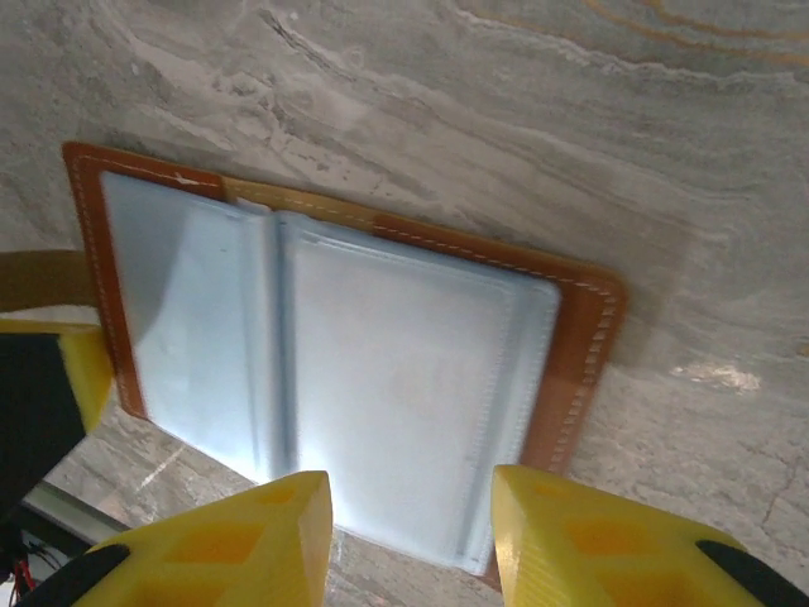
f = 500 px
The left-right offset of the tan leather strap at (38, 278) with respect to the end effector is 12.9 centimeters left.
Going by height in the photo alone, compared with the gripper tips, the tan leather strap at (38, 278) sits higher.
